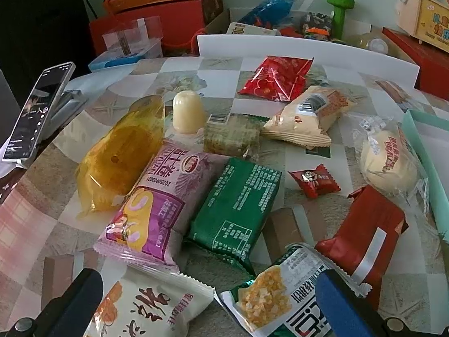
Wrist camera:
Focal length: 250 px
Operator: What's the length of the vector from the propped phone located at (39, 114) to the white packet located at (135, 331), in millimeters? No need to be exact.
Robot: 304
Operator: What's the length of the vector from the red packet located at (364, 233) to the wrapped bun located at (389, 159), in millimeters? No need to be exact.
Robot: 57
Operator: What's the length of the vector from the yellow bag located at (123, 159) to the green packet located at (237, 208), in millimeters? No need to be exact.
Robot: 93
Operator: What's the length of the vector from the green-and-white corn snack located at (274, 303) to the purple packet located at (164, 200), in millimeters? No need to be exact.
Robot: 89
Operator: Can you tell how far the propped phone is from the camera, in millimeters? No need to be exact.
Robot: 272
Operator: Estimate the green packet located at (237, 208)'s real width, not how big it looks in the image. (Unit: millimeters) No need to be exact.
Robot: 43
